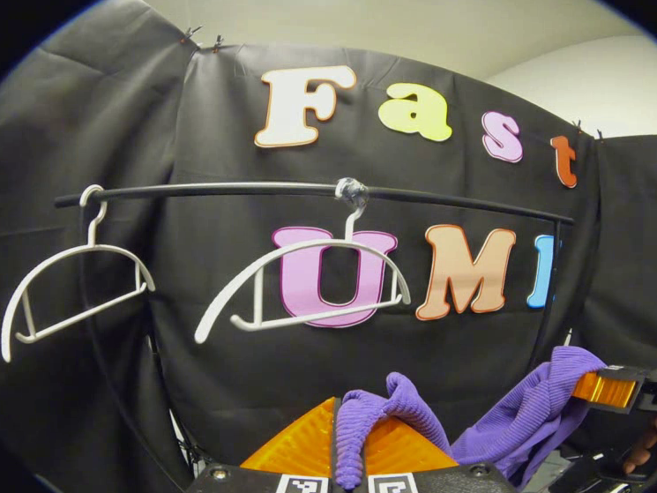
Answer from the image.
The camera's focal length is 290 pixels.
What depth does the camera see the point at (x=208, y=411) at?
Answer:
About 62.7 cm.
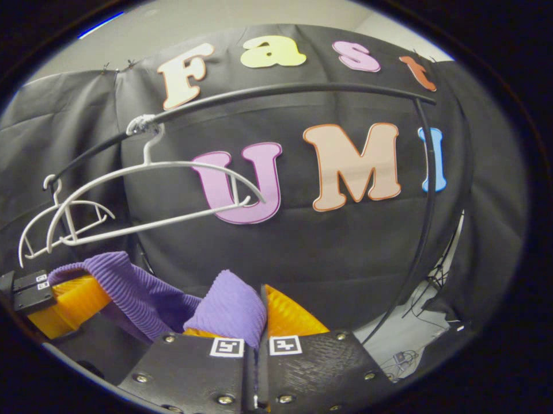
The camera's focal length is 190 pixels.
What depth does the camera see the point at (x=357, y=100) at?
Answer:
About 48.6 cm.
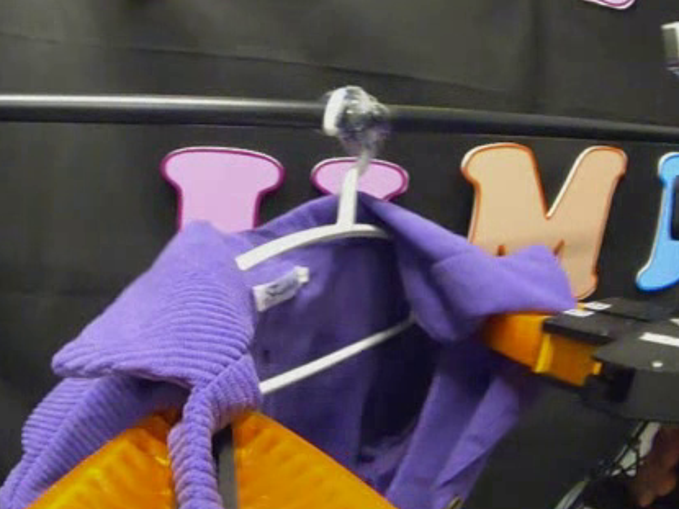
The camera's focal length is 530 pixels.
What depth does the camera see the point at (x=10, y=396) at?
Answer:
About 60.2 cm.
